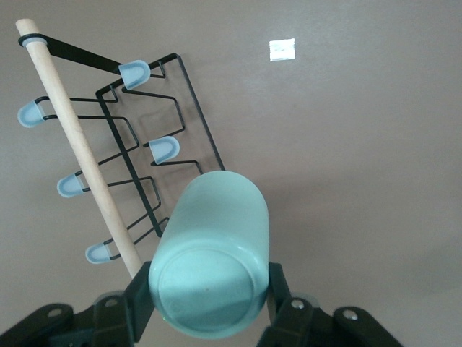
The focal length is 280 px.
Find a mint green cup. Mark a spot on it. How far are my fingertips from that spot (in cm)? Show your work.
Where the fingertips would meet: at (214, 276), depth ≈ 16.4 cm
Mint green cup: at (209, 269), depth ≈ 12.1 cm
Forward = object depth - fingertip depth = 12.1 - 16.4 = -4.3 cm
Right of the fingertips ≈ 0.1 cm
Down from the fingertips ≈ -1.9 cm
Total distance = √(forward² + right² + down²) = √((-4.3)² + 0.1² + (-1.9)²) = 4.7 cm
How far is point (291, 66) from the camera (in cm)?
34.9
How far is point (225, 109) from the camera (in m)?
0.37
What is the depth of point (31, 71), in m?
0.40
